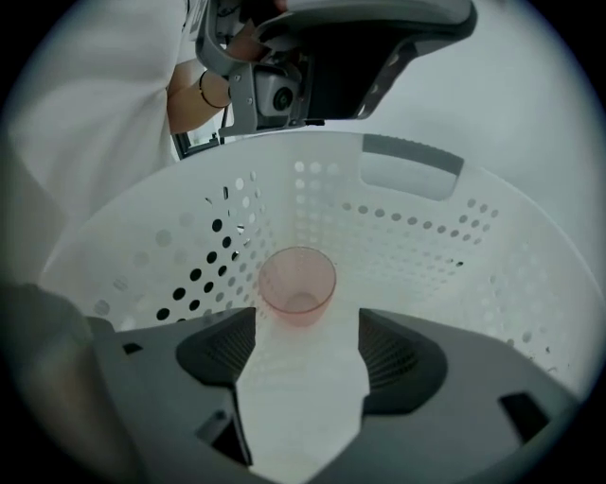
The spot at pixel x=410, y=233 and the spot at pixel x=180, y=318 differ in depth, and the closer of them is the spot at pixel x=180, y=318.
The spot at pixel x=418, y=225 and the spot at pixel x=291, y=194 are 0.127 metres apart.
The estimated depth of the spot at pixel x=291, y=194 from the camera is 0.143 metres.
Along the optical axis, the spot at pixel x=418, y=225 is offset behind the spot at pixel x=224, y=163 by 0.030 metres.
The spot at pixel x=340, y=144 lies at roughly 0.098 metres from the camera.
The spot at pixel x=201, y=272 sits 0.083 metres from the camera.
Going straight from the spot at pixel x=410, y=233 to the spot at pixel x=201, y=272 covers 0.176 metres.
